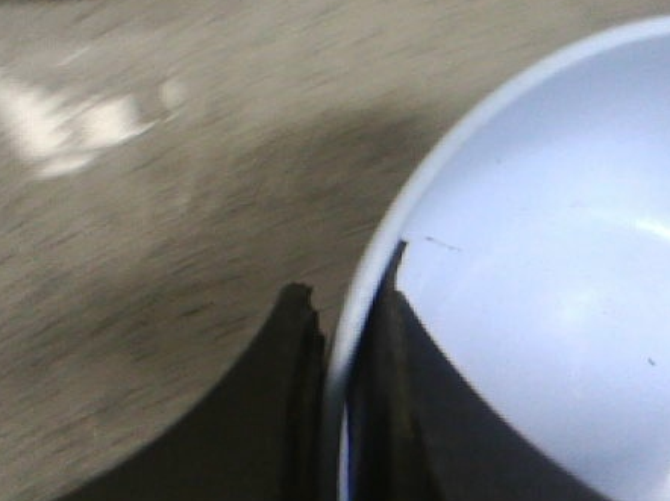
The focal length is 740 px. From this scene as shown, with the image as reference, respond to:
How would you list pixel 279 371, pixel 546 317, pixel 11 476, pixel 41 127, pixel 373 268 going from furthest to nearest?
pixel 41 127 > pixel 11 476 > pixel 546 317 > pixel 373 268 > pixel 279 371

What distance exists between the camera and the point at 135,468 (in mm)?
72

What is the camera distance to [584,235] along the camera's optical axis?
6.56 inches

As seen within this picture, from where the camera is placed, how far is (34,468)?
0.750ft

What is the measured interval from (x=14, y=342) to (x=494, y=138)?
0.542ft

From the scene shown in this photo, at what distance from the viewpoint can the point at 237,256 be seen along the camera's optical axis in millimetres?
252

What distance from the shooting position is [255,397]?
0.088 m

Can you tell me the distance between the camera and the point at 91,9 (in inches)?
10.21

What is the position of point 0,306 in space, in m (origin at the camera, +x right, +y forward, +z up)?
(-0.102, 0.235, -0.017)

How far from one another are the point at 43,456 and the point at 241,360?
157 mm

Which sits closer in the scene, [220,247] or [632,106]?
[632,106]

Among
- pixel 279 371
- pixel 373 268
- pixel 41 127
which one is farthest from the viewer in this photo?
pixel 41 127

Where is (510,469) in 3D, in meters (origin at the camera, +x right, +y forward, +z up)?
(0.017, 0.074, -0.021)

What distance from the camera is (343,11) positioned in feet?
0.922

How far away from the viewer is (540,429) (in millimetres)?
168

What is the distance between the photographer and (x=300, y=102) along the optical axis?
270 millimetres

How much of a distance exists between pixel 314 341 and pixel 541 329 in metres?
0.072

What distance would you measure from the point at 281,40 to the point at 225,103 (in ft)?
0.112

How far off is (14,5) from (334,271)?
0.144 metres

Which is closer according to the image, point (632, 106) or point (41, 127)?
point (632, 106)

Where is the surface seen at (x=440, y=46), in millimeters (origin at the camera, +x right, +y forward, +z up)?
(42, 288, 81)

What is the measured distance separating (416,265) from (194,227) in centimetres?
11.6

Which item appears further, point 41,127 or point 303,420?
point 41,127
